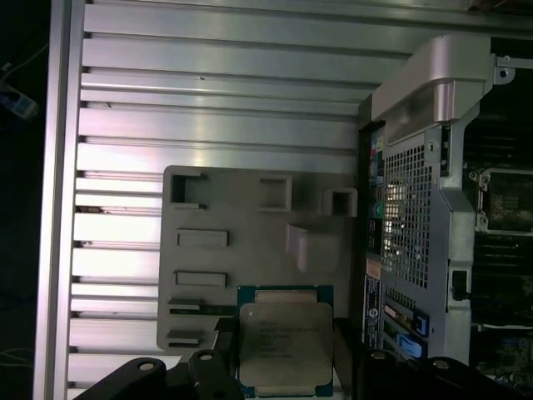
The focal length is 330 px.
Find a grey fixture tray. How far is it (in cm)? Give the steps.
Position in the image: (250, 217)
Endpoints: (159, 257), (349, 265)
Apparent size = √((349 - 159)² + (265 - 257)²) = 190 px
Physical size ≈ 21.4 cm
Distance from the camera = focal length × physical size / apparent size = 330 × 21.4 / 190 = 37.2 cm
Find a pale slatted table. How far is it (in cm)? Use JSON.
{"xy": [209, 107], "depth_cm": 37.5}
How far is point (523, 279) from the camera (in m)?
0.376
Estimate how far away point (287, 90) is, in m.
0.380
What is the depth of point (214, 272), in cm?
36.6
